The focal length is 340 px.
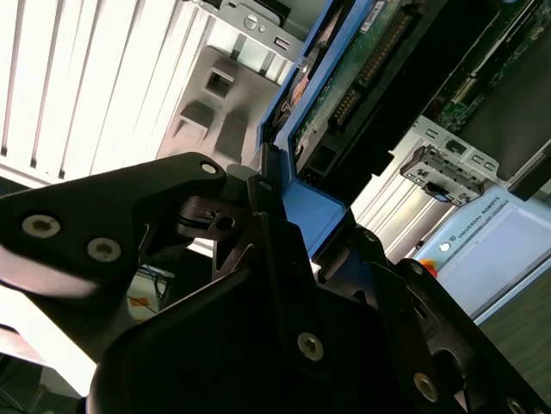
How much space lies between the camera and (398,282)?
0.100m

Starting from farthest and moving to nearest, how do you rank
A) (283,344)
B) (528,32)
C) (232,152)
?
(528,32) → (232,152) → (283,344)

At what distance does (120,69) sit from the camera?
1.396ft

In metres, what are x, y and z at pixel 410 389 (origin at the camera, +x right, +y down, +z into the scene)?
(0.028, 0.038, 0.069)

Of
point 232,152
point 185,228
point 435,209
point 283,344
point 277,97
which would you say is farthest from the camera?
point 435,209

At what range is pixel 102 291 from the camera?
6.5 cm

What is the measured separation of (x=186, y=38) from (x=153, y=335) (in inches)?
16.52

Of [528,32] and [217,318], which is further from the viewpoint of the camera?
[528,32]

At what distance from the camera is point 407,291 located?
0.322 ft

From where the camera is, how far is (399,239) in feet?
1.860

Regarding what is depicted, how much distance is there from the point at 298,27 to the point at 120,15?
25.4 centimetres

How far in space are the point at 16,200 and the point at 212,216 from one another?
0.169 feet

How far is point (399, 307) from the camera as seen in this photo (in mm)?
90

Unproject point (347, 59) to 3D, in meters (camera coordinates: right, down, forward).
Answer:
(0.029, -0.058, 0.135)

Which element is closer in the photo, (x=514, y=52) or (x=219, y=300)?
(x=219, y=300)

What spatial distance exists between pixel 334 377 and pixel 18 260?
63 millimetres

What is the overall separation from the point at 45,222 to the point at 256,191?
5.9cm

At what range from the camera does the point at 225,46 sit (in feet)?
1.345

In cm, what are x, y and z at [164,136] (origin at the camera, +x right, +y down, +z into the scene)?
(-15.0, -9.3, 46.3)

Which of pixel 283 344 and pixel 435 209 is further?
pixel 435 209

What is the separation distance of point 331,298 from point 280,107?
0.526 feet

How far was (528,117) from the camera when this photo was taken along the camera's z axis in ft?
1.146

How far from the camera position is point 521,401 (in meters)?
0.084
